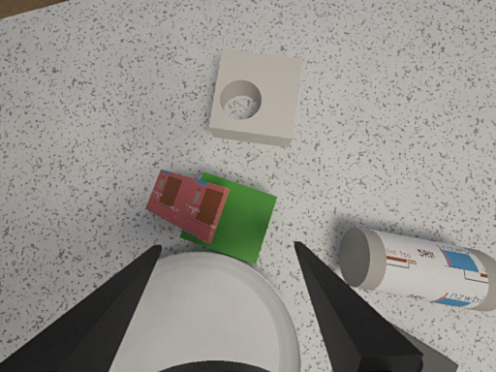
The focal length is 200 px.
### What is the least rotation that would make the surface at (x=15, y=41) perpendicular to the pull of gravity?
0°

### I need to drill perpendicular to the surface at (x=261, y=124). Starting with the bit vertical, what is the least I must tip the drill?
0°

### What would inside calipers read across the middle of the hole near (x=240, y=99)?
4.8 centimetres

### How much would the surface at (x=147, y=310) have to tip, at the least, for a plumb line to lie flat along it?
90°

